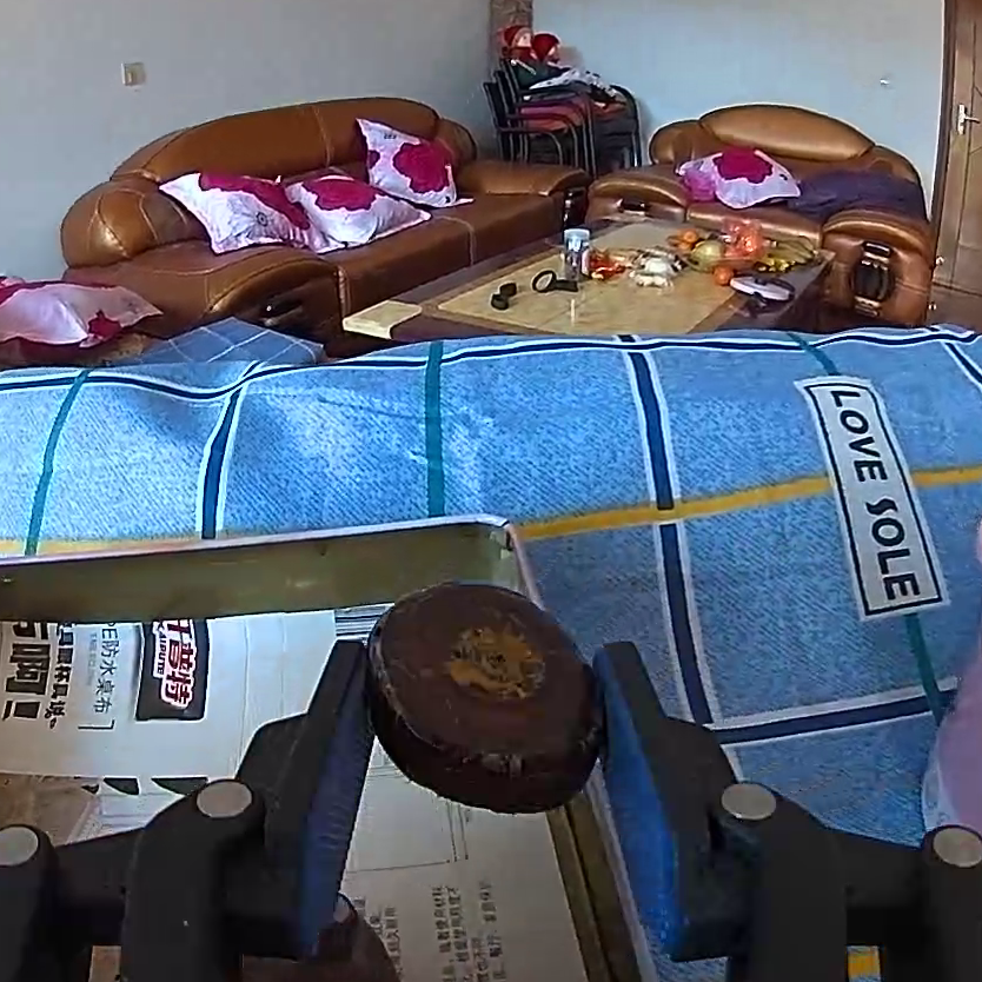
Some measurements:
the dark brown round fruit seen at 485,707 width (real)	3.5 centimeters
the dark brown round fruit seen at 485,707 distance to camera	10.5 centimeters
